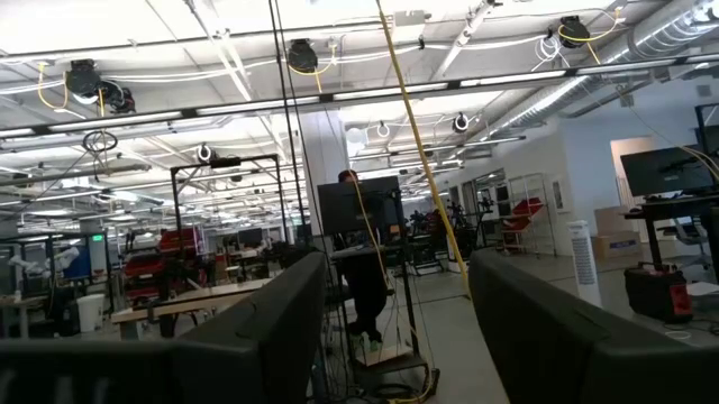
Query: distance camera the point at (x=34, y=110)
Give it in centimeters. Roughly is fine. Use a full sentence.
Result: In this image, the depth of the point at (x=34, y=110) is roughly 378 cm.
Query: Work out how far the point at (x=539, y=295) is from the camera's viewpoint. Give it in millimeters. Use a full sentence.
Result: The point at (x=539, y=295) lies at roughly 75 mm from the camera.
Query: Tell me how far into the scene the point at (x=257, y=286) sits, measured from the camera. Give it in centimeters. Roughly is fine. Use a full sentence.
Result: The point at (x=257, y=286) appears at a camera distance of 222 cm.
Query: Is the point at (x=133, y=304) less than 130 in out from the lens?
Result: yes
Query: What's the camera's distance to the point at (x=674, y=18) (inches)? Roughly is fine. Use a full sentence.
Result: The point at (x=674, y=18) is at a depth of 144 in.
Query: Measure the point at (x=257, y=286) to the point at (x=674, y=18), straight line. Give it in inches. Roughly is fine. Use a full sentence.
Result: The 3D distance between the point at (x=257, y=286) and the point at (x=674, y=18) comes to 187 in.
